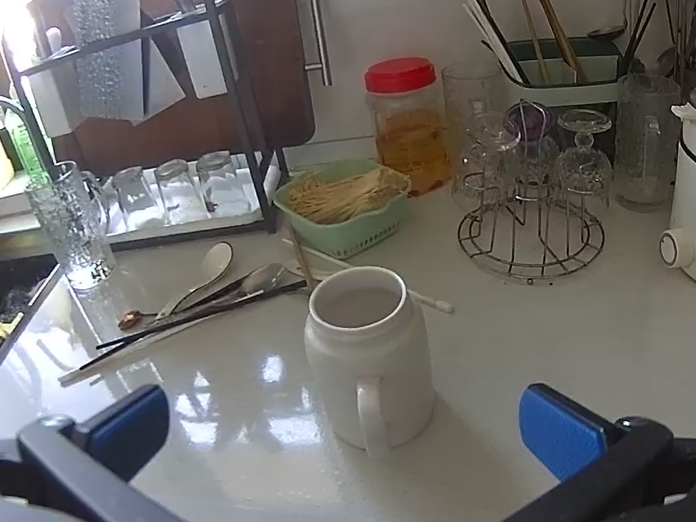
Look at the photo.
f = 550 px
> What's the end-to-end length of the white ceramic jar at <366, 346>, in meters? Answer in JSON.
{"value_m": 0.143}
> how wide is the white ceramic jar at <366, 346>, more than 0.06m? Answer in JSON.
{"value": true}
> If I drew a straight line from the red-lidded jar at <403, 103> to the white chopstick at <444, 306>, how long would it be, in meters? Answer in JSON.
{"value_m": 0.287}
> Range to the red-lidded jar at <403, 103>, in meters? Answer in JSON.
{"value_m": 0.682}
